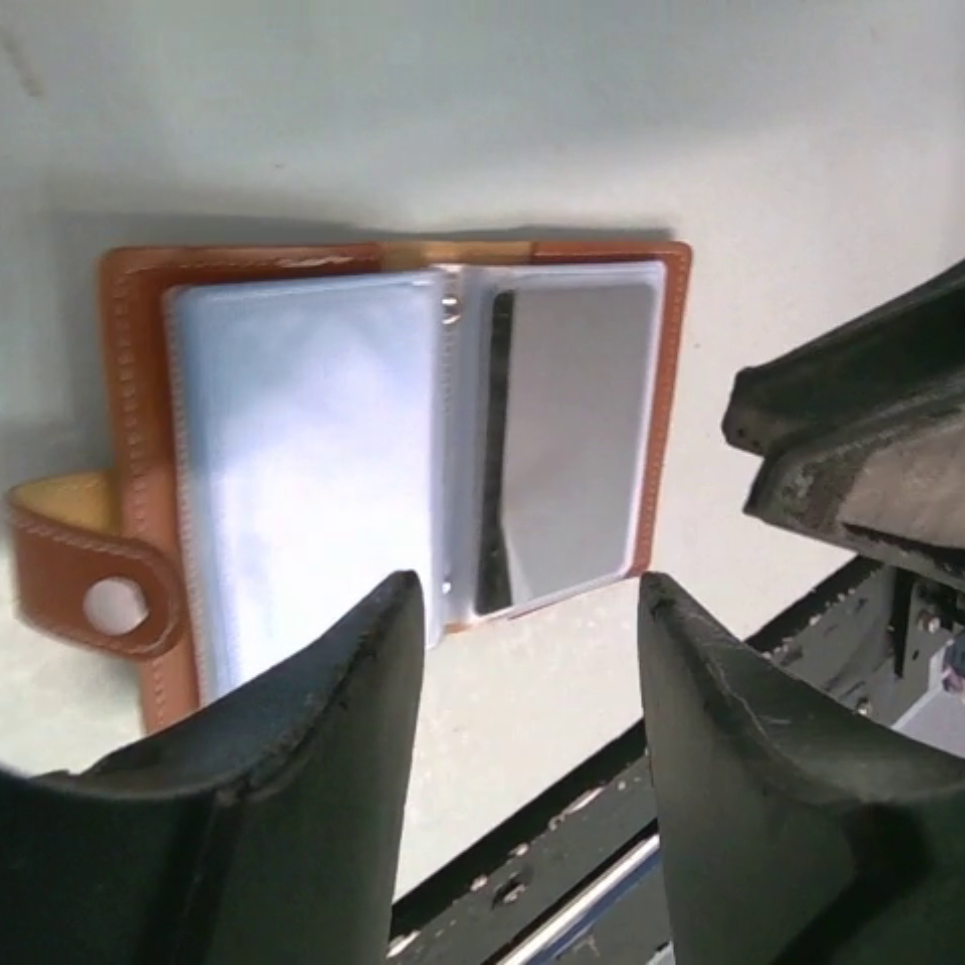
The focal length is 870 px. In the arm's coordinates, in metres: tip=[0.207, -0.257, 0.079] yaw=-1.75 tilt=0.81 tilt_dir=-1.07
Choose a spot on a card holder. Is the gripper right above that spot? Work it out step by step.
Card holder: pixel (387, 401)
Going straight down, the gripper lands at: (345, 477)
Offset right in the picture ≈ 0.014 m
Offset up in the picture ≈ 0.015 m
Picture right, in the arm's axes = (cos(yaw), sin(yaw)) = (cos(-1.75), sin(-1.75)) = (-0.178, -0.984)
Picture up, in the arm's axes = (-sin(yaw), cos(yaw)) = (0.984, -0.178)
Move = offset right × picture right + offset up × picture up = 0.014 × (-0.178, -0.984) + 0.015 × (0.984, -0.178) = (0.012, -0.016) m
New position = tip + move = (0.207, -0.257) + (0.012, -0.016) = (0.219, -0.273) m
Distance to move = √(0.012² + (-0.016)²) = 0.02000 m
Lined up (within 0.02 m)? 0.02000 ≥ 0.02, so no
